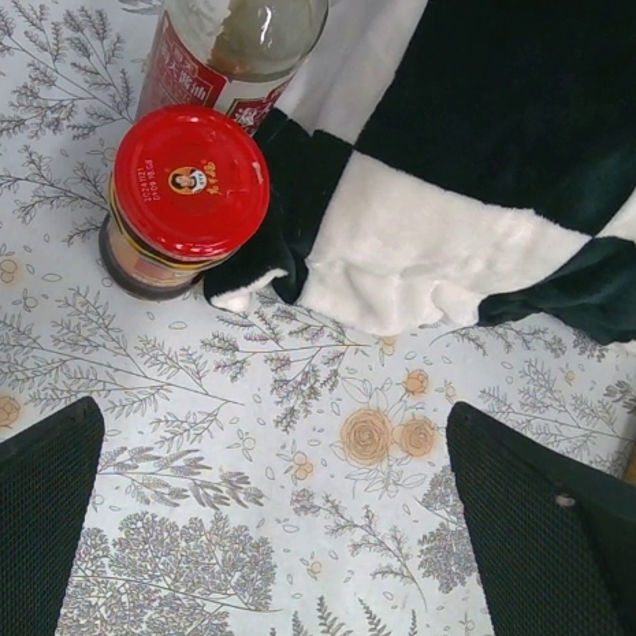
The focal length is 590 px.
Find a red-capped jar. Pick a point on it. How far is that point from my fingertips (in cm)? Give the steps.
Where the fingertips would meet: at (275, 409), depth ≈ 14.9 cm
Red-capped jar: at (190, 177), depth ≈ 24.2 cm
Ahead = object depth − fingertip depth = 24.2 − 14.9 = 9.3 cm
Right of the fingertips ≈ -3.6 cm
Down from the fingertips ≈ -8.4 cm
Straight-line distance = √(ahead² + right² + down²) = √(9.3² + (-3.6)² + (-8.4)²) = 13.0 cm
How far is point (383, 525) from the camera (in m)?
0.406
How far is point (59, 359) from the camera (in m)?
0.344
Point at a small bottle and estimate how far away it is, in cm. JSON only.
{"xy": [231, 44], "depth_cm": 22.4}
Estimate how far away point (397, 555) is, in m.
0.407
